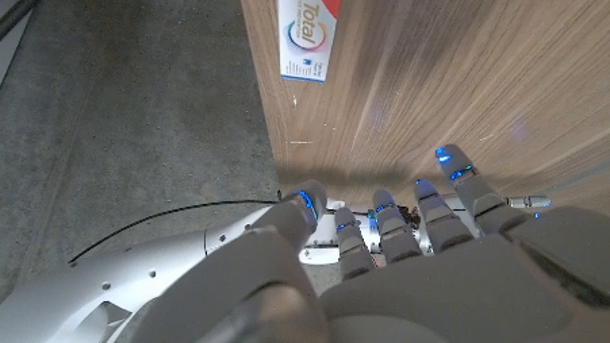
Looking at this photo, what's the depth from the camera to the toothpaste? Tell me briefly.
The toothpaste appears at a camera distance of 6.8 in.

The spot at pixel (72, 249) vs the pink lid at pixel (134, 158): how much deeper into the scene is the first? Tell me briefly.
I don't see a pink lid.

